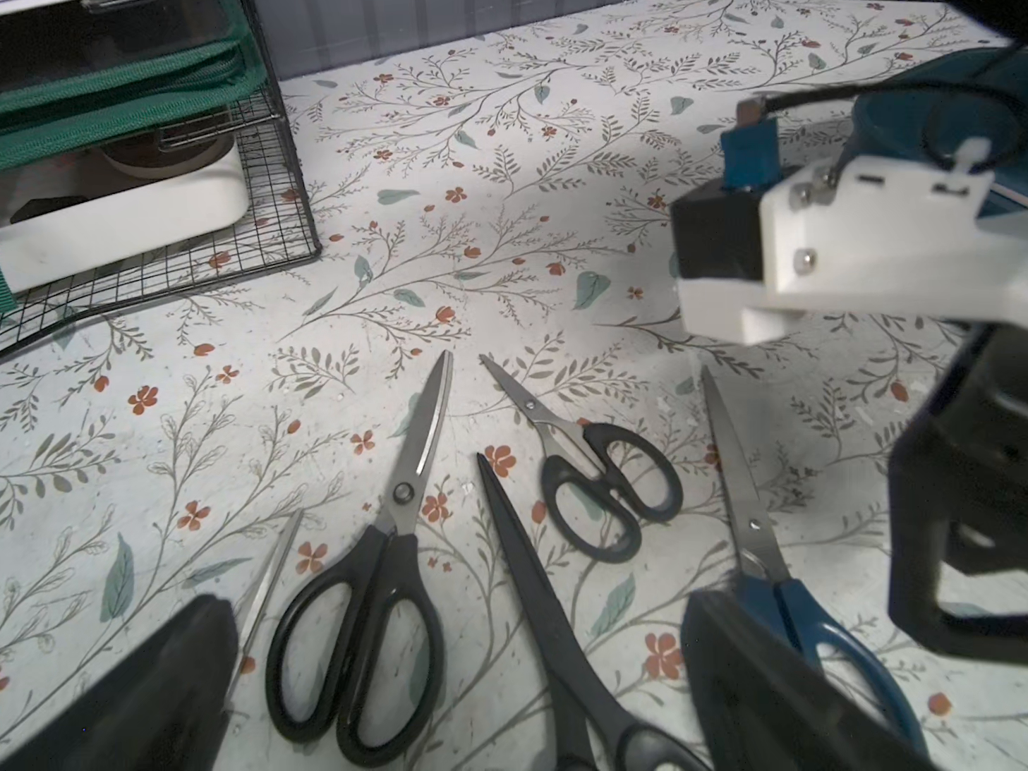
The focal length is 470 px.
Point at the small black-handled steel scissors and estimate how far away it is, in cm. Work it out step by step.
Position in the image: (592, 437)
Opposite edges: (479, 355), (636, 518)
Size in pixels = sqrt((636 - 479)^2 + (518 - 355)^2) = 226 px
True size ≈ 10.7 cm
Depth = focal length * true size / size in pixels = 470 * 10.7 / 226 = 22.3 cm
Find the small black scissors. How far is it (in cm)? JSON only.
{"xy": [611, 719], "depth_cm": 16.5}
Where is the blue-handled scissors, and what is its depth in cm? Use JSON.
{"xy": [775, 599], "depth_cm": 18.5}
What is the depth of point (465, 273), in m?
0.304
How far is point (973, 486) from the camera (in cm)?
10.7
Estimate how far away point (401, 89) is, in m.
0.453
